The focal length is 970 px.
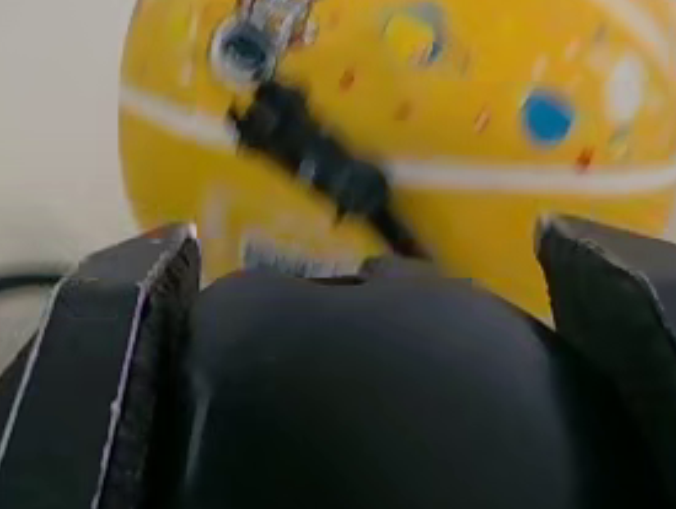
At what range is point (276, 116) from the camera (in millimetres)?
238

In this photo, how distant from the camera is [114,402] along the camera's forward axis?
6.5 centimetres

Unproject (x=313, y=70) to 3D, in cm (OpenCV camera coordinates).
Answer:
(-0.6, -4.7, 24.3)

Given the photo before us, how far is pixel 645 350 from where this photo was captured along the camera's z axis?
0.073 m

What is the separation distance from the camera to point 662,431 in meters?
0.071

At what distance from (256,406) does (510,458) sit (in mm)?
18

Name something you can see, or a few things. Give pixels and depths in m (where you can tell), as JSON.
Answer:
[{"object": "ball", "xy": [411, 52], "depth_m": 0.239}, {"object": "black knob handle", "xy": [384, 470]}]

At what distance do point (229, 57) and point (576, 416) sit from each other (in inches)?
7.57

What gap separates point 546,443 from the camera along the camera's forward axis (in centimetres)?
7.1

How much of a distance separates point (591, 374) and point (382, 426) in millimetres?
19

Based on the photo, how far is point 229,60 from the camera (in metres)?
0.249

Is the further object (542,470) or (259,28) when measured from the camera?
(259,28)

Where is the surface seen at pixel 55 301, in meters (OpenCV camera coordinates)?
(-0.022, 0.004, 0.073)

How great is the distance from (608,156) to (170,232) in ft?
0.617

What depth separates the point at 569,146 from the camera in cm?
24.9

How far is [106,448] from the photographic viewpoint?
0.063 meters
